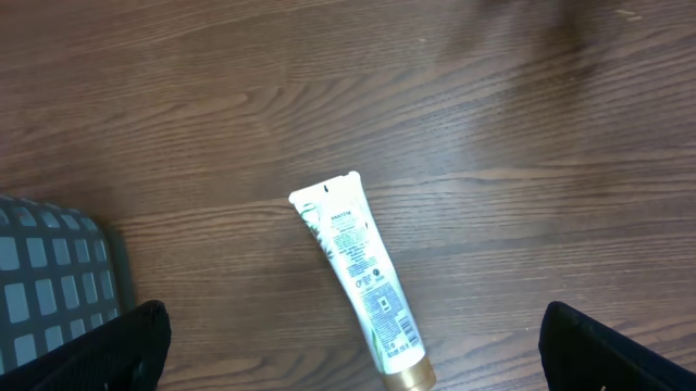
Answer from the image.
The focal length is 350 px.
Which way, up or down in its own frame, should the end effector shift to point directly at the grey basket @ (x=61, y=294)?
down

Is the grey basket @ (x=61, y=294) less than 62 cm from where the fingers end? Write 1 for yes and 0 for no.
1

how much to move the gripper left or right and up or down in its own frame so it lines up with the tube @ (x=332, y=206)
1.8 cm to the left, 8.8 cm down

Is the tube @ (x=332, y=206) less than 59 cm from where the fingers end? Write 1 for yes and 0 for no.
1

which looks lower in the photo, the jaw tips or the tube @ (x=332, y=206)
the jaw tips

